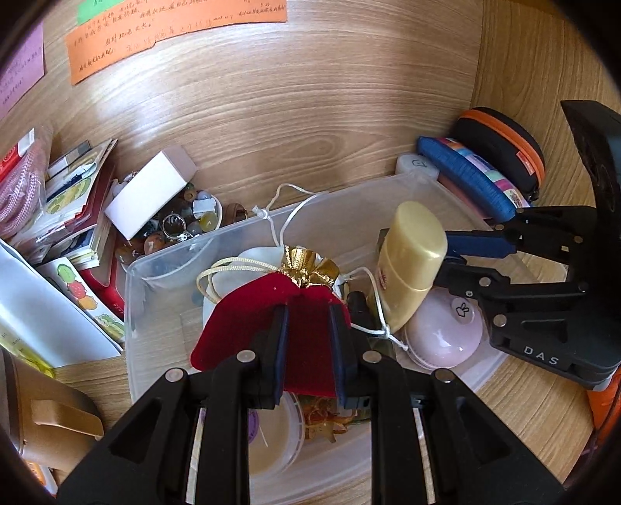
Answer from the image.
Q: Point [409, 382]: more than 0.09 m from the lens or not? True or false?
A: false
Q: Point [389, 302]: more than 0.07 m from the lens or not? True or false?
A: true
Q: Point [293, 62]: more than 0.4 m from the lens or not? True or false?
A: false
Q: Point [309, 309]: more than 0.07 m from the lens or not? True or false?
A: true
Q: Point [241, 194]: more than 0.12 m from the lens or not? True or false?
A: true
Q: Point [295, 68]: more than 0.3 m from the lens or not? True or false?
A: false
